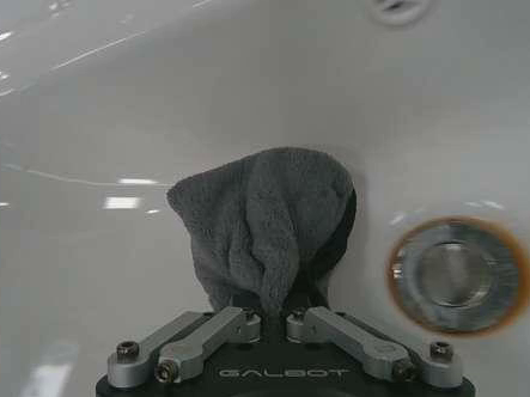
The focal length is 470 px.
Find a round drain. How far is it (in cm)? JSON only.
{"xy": [456, 274], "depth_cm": 22.7}
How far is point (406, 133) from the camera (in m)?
0.240
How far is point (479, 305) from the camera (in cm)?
21.8
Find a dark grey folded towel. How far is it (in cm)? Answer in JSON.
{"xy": [268, 225], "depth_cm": 20.2}
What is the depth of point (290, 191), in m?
0.217
